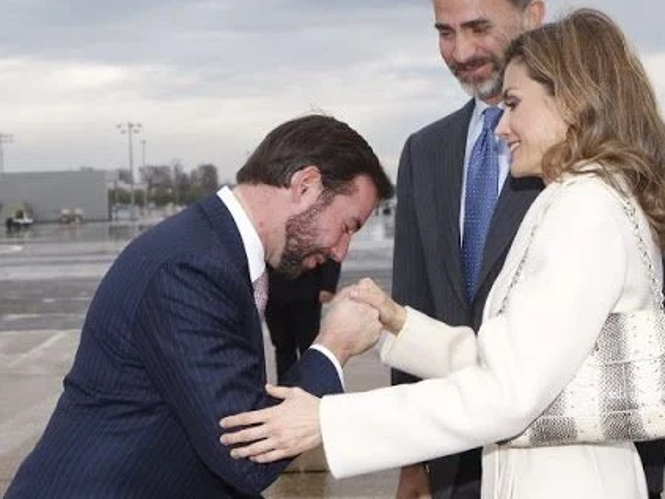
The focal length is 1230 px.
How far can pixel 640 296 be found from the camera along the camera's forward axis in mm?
2182

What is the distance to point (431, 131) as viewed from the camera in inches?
135

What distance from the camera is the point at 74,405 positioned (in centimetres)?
225

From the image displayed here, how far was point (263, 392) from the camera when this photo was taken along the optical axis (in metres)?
2.19

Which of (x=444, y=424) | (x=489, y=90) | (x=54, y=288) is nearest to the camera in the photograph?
(x=444, y=424)

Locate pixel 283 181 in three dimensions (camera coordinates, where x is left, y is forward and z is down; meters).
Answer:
(0.09, 2.32, -0.13)

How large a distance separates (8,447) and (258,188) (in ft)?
18.4

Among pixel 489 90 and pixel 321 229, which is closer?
pixel 321 229

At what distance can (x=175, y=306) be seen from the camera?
84.0 inches

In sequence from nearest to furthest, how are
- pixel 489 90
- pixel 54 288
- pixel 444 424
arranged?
pixel 444 424 → pixel 489 90 → pixel 54 288

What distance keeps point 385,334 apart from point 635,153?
2.63ft

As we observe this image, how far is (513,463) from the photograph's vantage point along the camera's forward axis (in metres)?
2.31

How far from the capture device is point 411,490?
3.42 metres

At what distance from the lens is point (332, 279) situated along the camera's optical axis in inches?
256

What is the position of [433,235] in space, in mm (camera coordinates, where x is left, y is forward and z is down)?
(-265, 3228, -37)

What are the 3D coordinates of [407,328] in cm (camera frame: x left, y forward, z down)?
(-17, 277, 18)

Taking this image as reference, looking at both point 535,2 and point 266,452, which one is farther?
point 535,2

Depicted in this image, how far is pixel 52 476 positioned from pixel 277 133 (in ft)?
2.47

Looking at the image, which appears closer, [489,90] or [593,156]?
[593,156]

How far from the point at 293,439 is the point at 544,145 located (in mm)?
745

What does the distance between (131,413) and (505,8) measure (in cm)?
162

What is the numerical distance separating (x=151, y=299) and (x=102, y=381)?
187 mm

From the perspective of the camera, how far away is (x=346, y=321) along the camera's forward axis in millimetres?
2472
